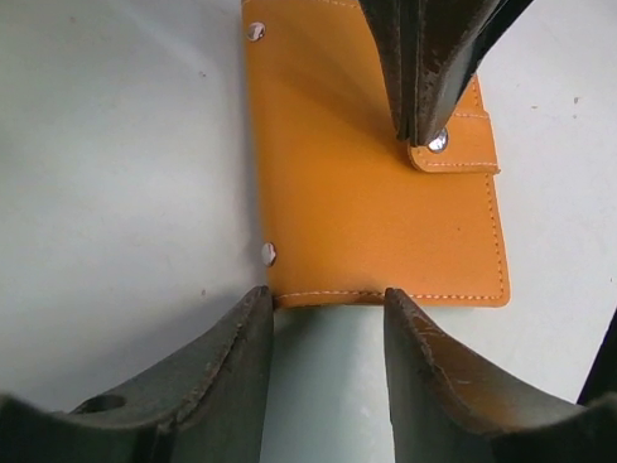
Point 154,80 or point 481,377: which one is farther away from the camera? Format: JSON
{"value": "point 154,80"}
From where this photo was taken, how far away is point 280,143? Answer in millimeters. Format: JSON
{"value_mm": 162}
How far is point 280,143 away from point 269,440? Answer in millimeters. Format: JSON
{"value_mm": 84}
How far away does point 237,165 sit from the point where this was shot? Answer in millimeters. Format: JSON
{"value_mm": 167}
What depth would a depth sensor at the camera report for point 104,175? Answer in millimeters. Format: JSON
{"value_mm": 153}
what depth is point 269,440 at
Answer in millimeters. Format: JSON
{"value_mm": 142}
